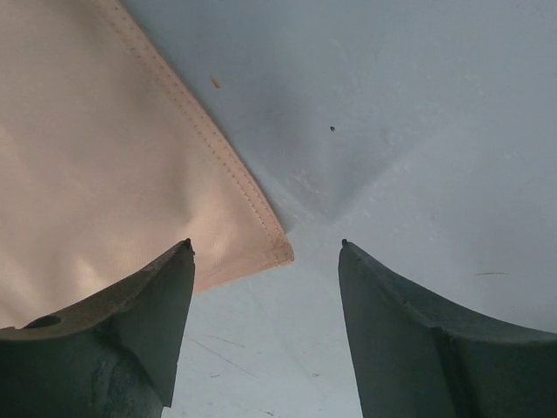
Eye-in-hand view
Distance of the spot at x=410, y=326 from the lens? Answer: The depth is 7.7 cm.
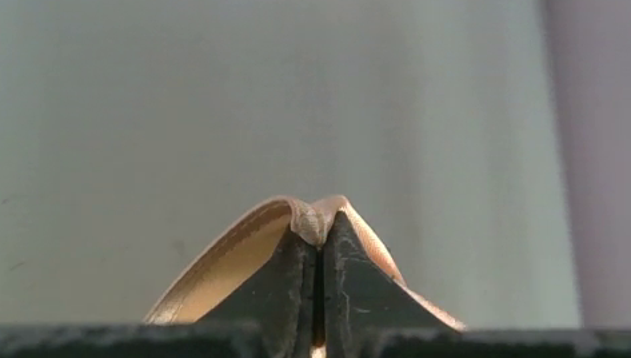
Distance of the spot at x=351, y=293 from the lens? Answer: The depth is 9.0 cm.
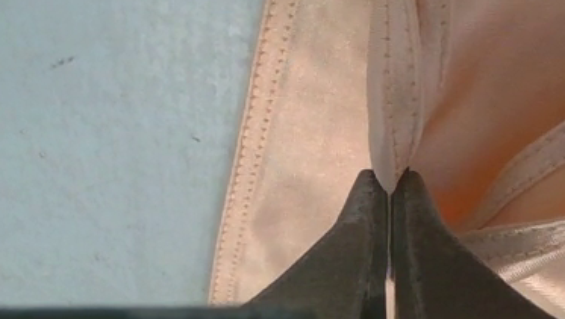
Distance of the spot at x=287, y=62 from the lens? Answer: The depth is 16.2 cm.
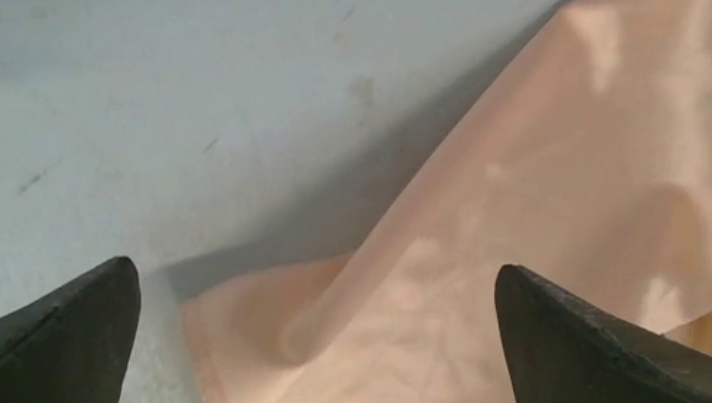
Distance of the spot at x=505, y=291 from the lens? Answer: The depth is 14.3 cm.
